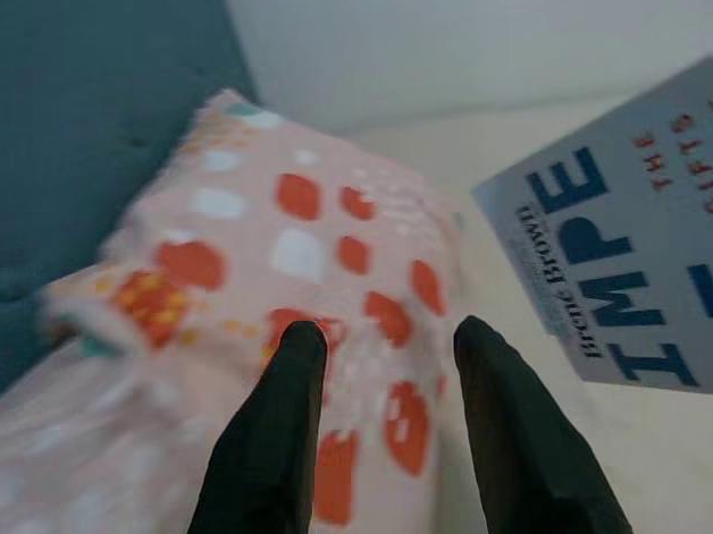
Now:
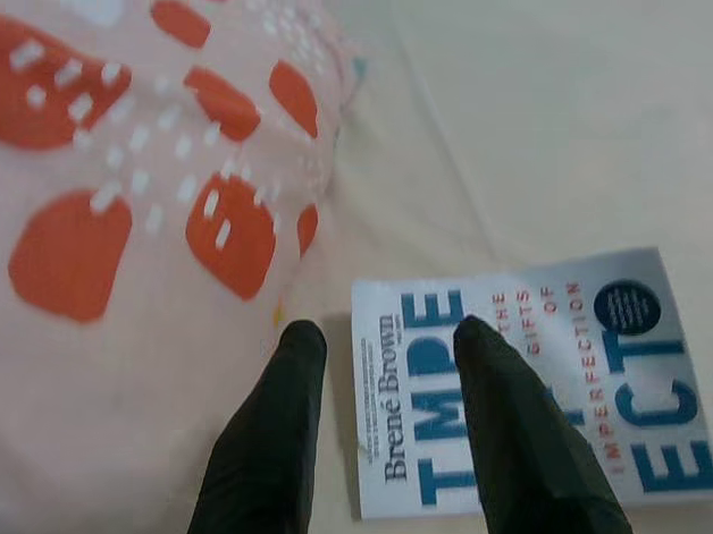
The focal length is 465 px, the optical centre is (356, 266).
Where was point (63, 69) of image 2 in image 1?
hidden
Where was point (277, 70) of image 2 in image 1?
[414, 267]
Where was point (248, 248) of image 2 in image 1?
[416, 434]
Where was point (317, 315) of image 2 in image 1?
[453, 465]
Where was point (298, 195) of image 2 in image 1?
[436, 370]
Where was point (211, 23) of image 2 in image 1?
[373, 243]
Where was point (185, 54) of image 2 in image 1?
[362, 283]
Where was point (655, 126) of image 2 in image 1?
out of view
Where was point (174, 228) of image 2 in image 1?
[379, 437]
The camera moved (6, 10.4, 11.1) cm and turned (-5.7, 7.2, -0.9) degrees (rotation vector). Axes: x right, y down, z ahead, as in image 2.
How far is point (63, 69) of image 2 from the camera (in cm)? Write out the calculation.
Match in image 1: hidden, so can't triangulate
Depth ≈ 20.0 cm
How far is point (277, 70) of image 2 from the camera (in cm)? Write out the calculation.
Match in image 1: (414, 267)
Lens distortion: small
Corrected for the turn = (414, 267) rotated by (5.7, -7.2, 0.9) degrees = (356, 221)
Parallax in y = 221 - 70 = 151 px
Pixels from centre = 221 - 266 = -45 px
Depth = (focal length · move down - pixels from centre · move ahead) / parallax = (465 · 10.4 - (-45) · 11.1) / 151 = (4836 - (-499.5)) / 151 = 5335.5 / 151 = 35.3 cm
